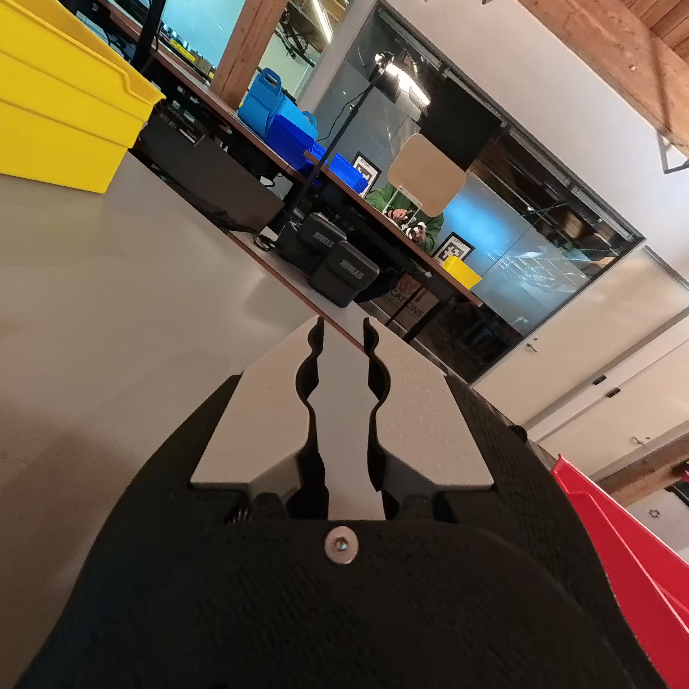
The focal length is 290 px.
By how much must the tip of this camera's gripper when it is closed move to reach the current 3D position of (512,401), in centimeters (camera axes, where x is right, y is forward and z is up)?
(229.6, 379.4, -79.5)

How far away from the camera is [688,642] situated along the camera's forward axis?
0.333ft

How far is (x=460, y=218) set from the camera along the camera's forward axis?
3.395 meters

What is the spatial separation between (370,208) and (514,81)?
285.6 centimetres

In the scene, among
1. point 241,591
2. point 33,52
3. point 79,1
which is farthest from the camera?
point 79,1

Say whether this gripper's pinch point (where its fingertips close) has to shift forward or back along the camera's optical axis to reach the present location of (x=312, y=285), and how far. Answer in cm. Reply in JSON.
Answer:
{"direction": "forward", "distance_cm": 30.0}

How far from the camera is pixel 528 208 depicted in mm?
3245

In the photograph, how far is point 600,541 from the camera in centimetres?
14.3

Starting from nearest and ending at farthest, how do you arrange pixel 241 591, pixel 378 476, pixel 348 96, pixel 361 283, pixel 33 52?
pixel 241 591 → pixel 378 476 → pixel 33 52 → pixel 361 283 → pixel 348 96

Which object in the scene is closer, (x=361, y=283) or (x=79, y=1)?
(x=361, y=283)

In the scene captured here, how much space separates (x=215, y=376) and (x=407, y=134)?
13.250ft

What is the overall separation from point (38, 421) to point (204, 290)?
6.42 inches

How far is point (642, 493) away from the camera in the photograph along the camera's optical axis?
2.525 meters

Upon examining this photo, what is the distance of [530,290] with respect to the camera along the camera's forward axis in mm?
3487

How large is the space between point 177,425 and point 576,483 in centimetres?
25.2

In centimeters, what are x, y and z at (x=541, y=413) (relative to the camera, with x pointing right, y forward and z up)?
(266.8, 391.1, -93.0)

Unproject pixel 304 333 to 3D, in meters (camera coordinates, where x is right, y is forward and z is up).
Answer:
(-0.016, 0.117, 0.004)

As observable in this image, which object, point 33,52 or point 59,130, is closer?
point 33,52

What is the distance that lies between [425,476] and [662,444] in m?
5.608

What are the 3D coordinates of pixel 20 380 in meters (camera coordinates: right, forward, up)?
(-0.137, 0.122, -0.015)

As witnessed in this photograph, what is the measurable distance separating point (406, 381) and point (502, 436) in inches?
1.19

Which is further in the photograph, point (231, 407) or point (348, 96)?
point (348, 96)

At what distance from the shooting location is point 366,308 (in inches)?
135.88

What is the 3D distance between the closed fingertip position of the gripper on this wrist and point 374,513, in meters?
0.136

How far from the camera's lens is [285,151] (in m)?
1.612

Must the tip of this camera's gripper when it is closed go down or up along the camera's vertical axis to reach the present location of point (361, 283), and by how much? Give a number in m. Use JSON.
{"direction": "up", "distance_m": 0.078}

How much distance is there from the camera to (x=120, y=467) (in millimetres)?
122
